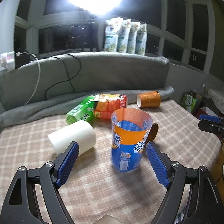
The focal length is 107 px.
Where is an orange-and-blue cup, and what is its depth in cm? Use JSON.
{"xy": [130, 139], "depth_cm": 14.3}
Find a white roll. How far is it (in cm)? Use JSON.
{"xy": [73, 136], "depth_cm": 19.6}
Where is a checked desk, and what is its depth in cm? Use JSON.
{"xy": [175, 124], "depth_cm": 34.5}
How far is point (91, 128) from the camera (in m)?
0.226
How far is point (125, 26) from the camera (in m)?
0.437
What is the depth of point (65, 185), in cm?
16.3
